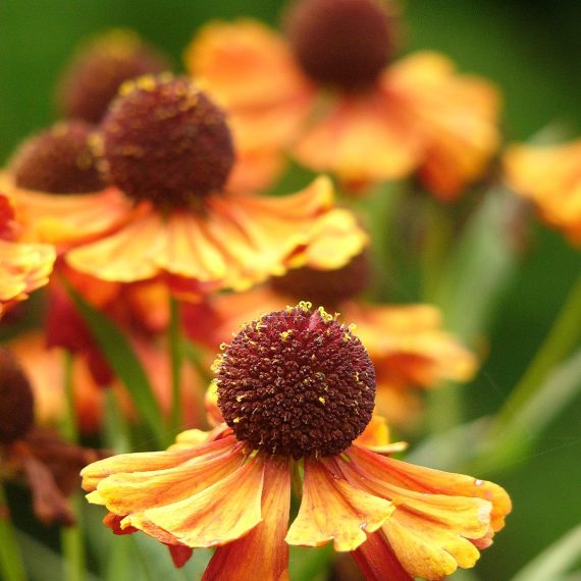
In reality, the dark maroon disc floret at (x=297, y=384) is 2cm wide.
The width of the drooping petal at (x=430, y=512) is 1cm.
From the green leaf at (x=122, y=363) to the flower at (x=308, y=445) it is 4cm.
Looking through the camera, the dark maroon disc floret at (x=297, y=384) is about 21cm away.
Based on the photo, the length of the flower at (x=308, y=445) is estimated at 5cm.
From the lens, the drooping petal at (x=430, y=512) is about 21cm away.
